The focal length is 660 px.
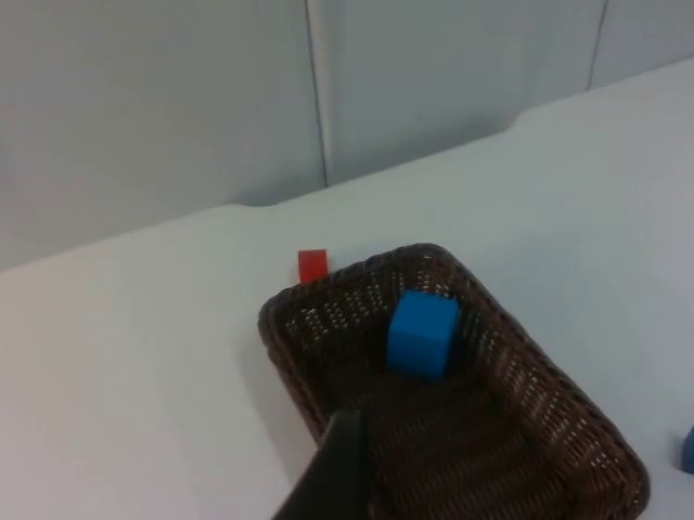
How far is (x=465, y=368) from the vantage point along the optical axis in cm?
58.9

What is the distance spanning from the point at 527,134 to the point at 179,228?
0.46 m

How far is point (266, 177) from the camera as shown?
0.80 meters

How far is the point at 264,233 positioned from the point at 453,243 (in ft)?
0.70

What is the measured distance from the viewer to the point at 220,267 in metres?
0.71

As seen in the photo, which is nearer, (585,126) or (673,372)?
(673,372)

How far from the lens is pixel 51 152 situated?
2.171ft

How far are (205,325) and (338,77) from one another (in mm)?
316

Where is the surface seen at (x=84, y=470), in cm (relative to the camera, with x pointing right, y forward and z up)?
(-21.5, 54.1, -16.0)

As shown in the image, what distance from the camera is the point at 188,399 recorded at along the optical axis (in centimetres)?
58.7

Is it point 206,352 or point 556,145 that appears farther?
point 556,145

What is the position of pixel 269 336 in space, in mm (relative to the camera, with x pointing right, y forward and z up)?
(-67, 547, -53)

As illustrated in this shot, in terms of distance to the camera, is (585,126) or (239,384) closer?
(239,384)

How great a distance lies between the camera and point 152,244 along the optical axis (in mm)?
746

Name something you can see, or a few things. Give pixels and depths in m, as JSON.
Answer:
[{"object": "basket", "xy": [284, 347], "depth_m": 0.537}, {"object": "large block", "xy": [422, 333], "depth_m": 0.546}]

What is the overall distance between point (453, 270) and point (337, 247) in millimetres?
166

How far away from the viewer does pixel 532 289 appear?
667 millimetres

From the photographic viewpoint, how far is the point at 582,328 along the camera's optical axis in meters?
0.63
